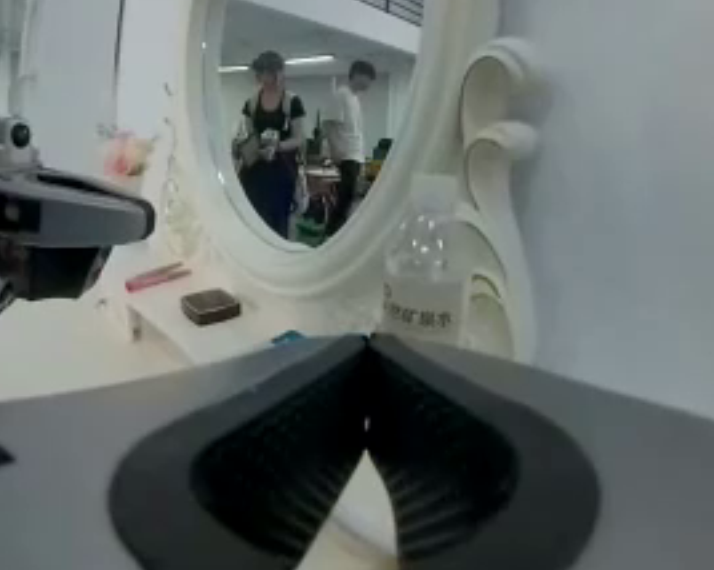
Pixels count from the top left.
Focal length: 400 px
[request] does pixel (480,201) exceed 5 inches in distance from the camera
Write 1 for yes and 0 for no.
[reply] 1
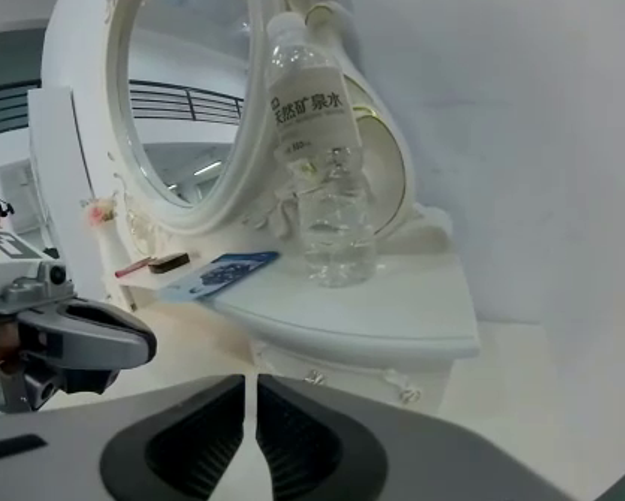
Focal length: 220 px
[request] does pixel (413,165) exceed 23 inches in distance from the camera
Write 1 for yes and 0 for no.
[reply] 0
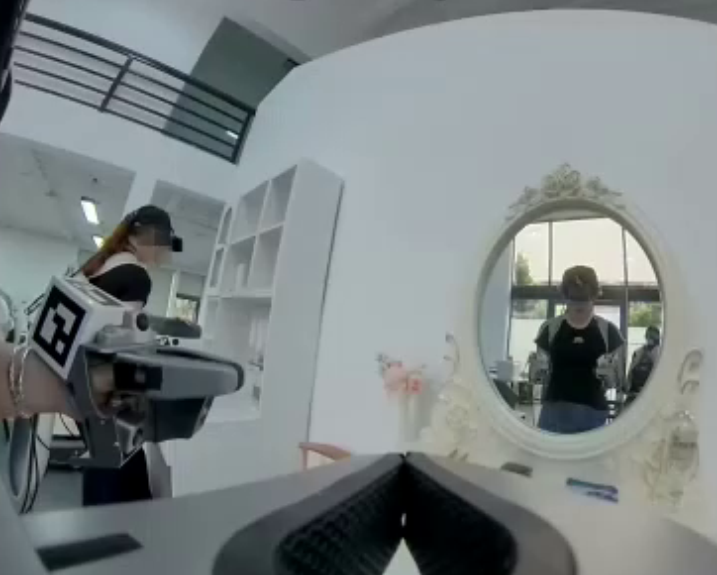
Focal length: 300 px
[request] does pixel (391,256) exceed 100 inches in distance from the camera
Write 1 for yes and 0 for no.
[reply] 0
